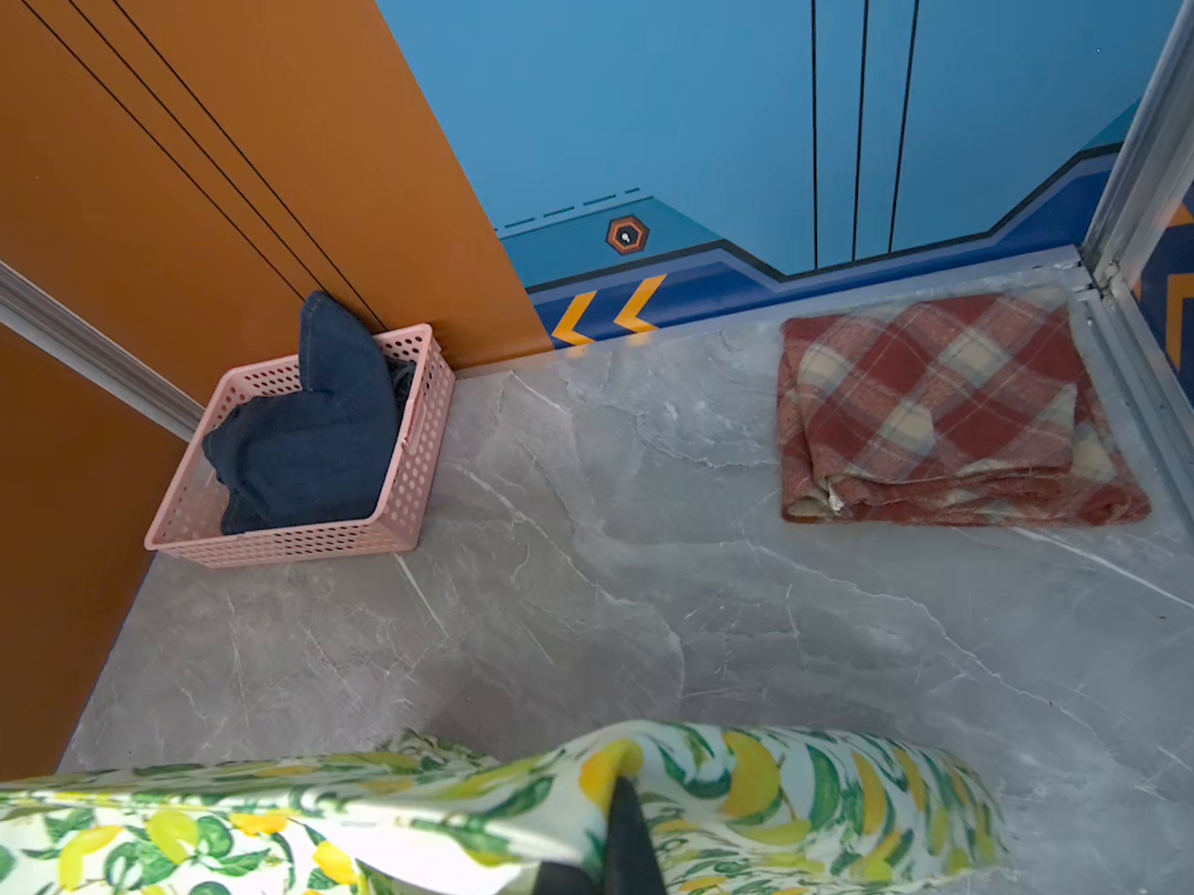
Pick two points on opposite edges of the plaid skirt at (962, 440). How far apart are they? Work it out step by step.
Physical size ≈ 20.2 cm
Edges: (962, 295), (963, 525)
Size in the image = √((963 − 962)² + (525 − 295)²) = 230 px
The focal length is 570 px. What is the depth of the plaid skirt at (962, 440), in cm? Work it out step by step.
Depth = focal length × physical size / size in the image = 570 × 20.2 / 230 = 50.1 cm
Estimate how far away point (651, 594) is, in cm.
51.5
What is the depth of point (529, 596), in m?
0.556
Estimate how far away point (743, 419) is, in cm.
57.2
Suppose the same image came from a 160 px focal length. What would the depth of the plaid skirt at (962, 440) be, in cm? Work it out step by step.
Depth = focal length × physical size / size in the image = 160 × 20.2 / 230 = 14.1 cm
